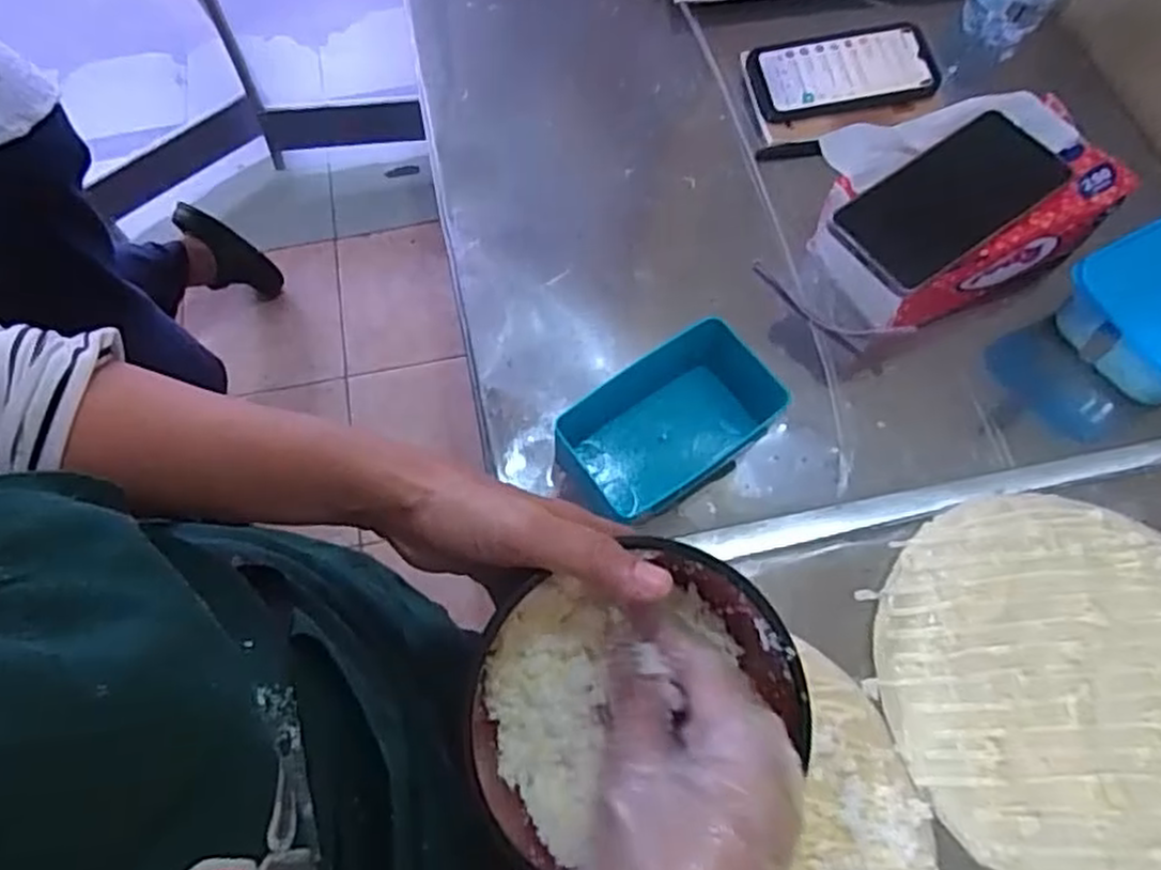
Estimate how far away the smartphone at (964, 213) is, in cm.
55.6
